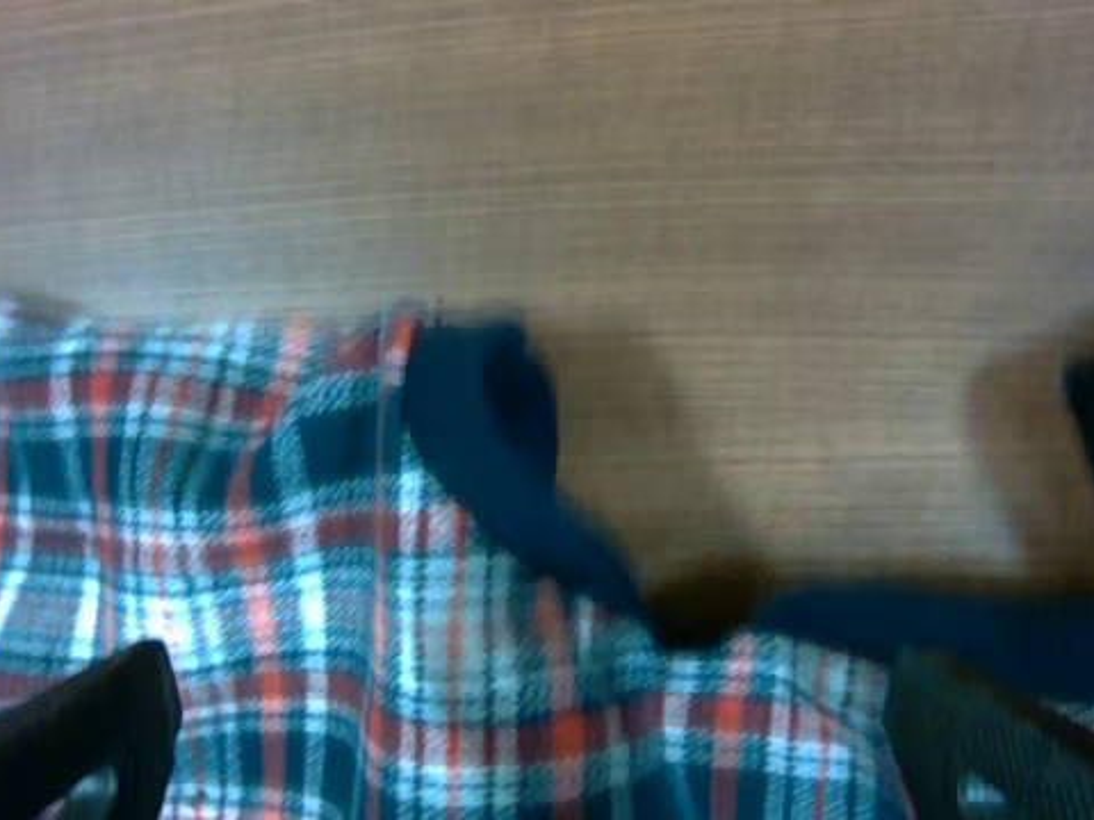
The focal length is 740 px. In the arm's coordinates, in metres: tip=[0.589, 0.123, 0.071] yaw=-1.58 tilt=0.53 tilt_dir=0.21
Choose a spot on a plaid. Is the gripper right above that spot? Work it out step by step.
Plaid: pixel (112, 486)
Where the gripper would land: (587, 595)
Error right in the image ~ -0.121 m
Error up in the image ~ 0.022 m
Image right, in the arm's axes = (cos(yaw), sin(yaw)) = (cos(-1.58), sin(-1.58)) = (-0.009, -1.000)
Image up, in the arm's axes = (-sin(yaw), cos(yaw)) = (1.000, -0.009)
Move = error right * image right + error up * image up = -0.121 * (-0.009, -1.000) + 0.022 * (1.000, -0.009) = (0.023, 0.121) m
Target = tip + move = (0.589, 0.123) + (0.023, 0.121) = (0.612, 0.244) m
Length of the move = sqrt(0.023**2 + 0.121**2) = 0.123 m
Lined up (within 0.02 m)? 0.123 >= 0.02, so no
